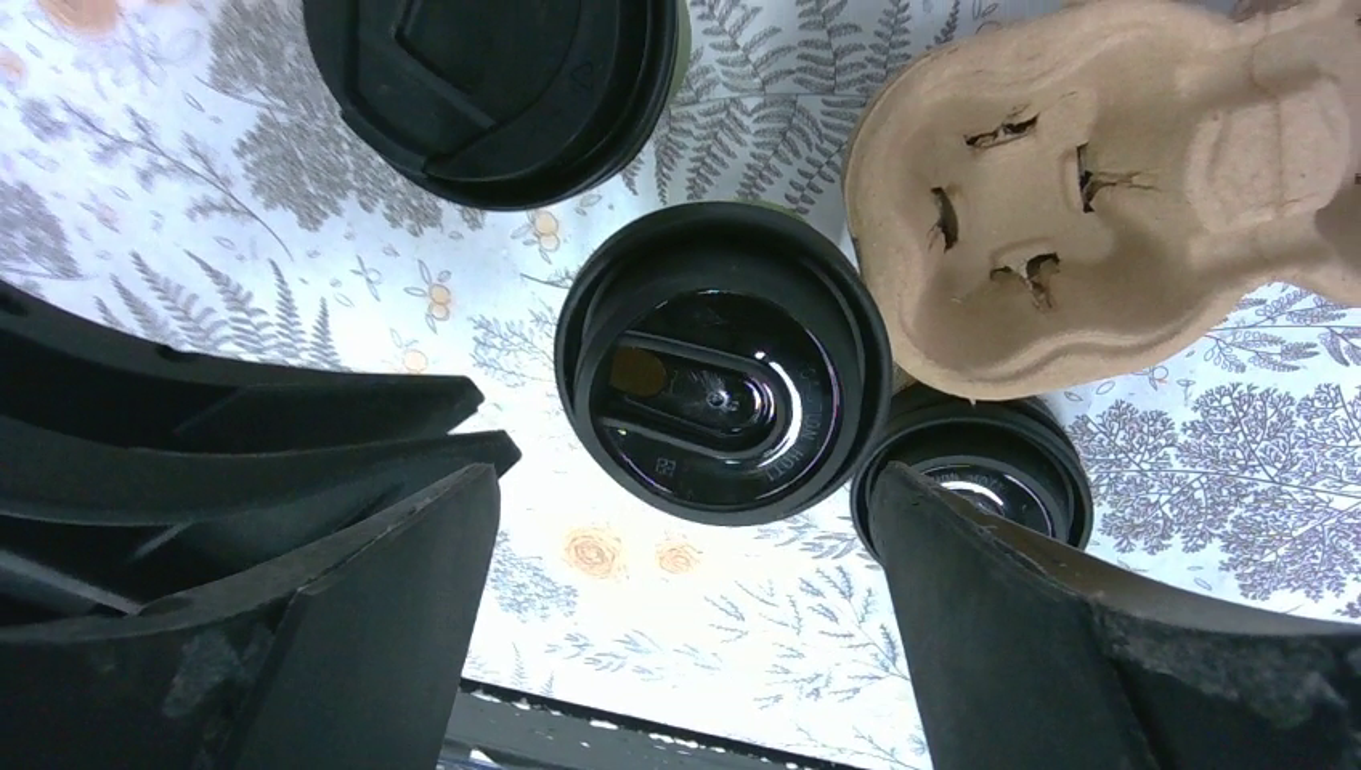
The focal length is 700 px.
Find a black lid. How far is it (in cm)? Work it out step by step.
Position in the image: (503, 95)
Edge pixels: (341, 105), (663, 105)
Size in the image = 663 - 341 = 322 px
Physical size ~ 7.2 cm
Depth = focal length * physical size / size in the image = 700 * 7.2 / 322 = 15.7 cm
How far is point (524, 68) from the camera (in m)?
0.149
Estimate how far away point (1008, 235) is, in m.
0.238
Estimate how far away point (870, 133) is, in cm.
19.4
